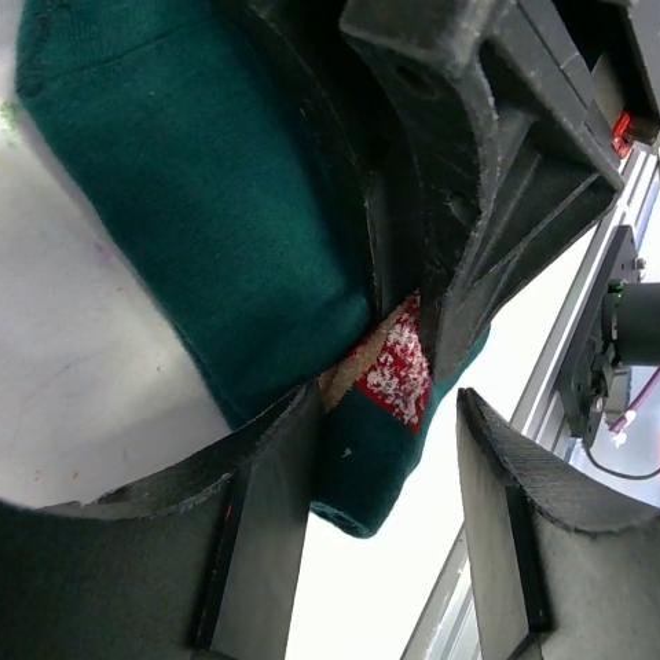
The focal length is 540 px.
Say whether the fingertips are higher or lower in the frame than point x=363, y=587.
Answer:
Higher.
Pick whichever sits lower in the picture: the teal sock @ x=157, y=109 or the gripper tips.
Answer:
The gripper tips.
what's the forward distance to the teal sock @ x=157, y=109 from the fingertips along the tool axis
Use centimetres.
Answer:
3.5 centimeters.
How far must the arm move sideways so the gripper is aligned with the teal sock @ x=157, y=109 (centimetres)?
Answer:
5.2 centimeters to the left.
